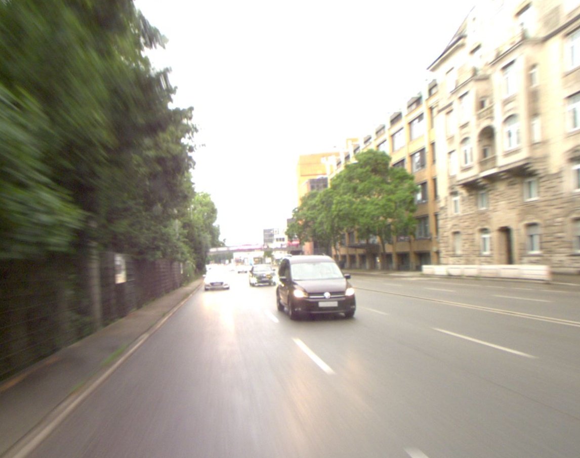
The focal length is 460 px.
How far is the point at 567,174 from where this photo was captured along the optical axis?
94.4 ft

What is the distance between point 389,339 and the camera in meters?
9.69

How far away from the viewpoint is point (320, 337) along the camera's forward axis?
10.2 meters

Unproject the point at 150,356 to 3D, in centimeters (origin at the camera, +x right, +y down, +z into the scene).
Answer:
(-274, 245, 839)

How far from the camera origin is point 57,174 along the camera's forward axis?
557 cm

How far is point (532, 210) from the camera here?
3159 centimetres

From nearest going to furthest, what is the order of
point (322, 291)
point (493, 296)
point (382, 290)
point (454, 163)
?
point (322, 291) < point (493, 296) < point (382, 290) < point (454, 163)

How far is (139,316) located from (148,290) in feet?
11.9

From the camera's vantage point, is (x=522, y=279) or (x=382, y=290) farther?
(x=522, y=279)

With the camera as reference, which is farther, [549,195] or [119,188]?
[549,195]

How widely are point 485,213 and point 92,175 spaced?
34.6 m

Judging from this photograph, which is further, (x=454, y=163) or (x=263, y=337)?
(x=454, y=163)

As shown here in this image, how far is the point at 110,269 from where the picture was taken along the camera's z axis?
1181 cm

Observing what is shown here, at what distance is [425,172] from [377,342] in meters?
50.9

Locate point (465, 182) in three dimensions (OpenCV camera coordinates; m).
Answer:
(12.74, -3.27, 37.72)

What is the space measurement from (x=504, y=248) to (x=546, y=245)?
463cm

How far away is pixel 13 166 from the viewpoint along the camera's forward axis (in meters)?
4.03

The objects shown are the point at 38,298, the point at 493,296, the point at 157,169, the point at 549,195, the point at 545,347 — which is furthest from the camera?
the point at 549,195

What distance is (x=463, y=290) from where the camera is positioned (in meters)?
22.6

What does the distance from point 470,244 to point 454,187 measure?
518 cm

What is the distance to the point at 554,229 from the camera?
29.8 metres

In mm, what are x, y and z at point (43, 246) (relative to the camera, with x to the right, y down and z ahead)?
(-2692, 187, 4638)

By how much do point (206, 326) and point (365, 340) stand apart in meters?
4.88
